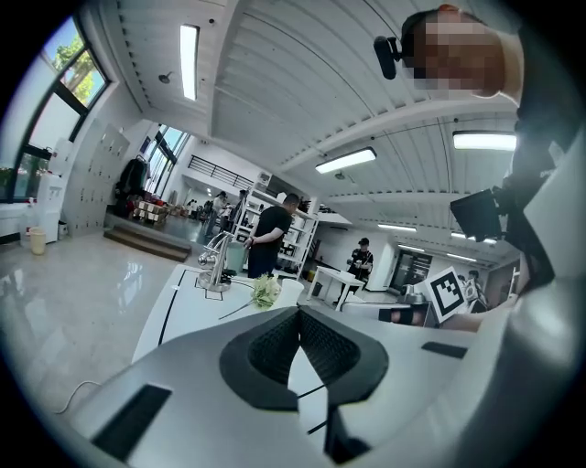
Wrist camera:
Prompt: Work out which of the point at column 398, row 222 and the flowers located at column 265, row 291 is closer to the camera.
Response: The flowers located at column 265, row 291

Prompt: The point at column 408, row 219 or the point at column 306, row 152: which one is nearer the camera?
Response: The point at column 306, row 152

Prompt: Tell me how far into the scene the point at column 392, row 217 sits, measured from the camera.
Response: 3.67 m

